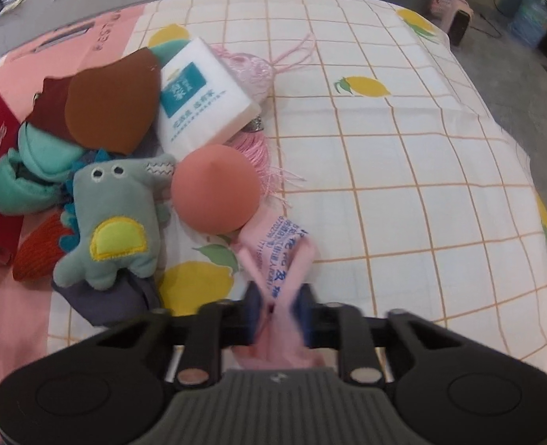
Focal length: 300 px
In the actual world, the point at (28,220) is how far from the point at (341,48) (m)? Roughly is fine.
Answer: 0.34
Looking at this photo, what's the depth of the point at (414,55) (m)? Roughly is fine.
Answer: 0.26
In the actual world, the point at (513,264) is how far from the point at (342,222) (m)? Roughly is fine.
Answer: 0.15
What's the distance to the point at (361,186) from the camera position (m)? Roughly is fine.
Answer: 0.19
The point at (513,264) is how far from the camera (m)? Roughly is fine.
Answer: 0.17
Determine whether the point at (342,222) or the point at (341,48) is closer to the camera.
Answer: point at (342,222)
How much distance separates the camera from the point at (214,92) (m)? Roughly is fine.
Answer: 0.18
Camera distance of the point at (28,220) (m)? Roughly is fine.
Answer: 0.18
